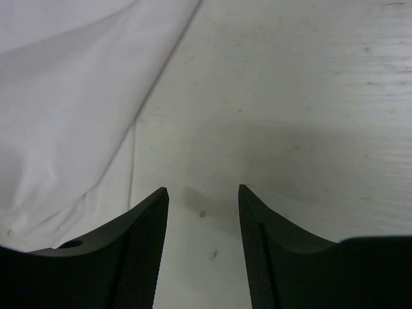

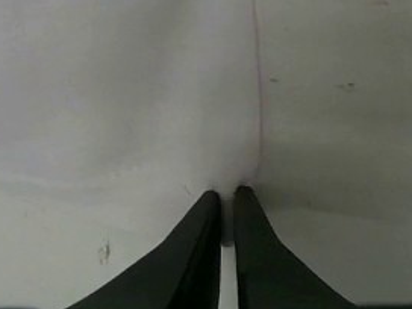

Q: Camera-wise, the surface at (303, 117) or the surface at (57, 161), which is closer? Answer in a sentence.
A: Between the surface at (303, 117) and the surface at (57, 161), the lens is nearest to the surface at (303, 117).
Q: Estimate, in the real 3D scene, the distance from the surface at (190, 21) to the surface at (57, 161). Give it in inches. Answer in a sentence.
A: The straight-line distance between the surface at (190, 21) and the surface at (57, 161) is 2.4 inches.
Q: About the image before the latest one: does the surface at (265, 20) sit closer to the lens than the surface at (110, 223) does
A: no
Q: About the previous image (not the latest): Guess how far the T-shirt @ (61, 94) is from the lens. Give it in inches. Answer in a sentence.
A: Along the camera's viewing axis, the T-shirt @ (61, 94) is 9.0 inches out.
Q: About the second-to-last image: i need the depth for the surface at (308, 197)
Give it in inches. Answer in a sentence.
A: The distance between the lens and the surface at (308, 197) is 5.4 inches.
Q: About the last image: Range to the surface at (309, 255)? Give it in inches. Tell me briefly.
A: The surface at (309, 255) sits 5.8 inches from the camera.
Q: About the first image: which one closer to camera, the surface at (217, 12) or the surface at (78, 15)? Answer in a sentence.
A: In the comparison between the surface at (217, 12) and the surface at (78, 15), the closer to the camera is the surface at (217, 12).
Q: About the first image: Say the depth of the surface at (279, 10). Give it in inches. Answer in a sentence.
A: In camera coordinates, the surface at (279, 10) has a depth of 5.3 inches.
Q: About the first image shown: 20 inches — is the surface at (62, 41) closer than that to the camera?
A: yes
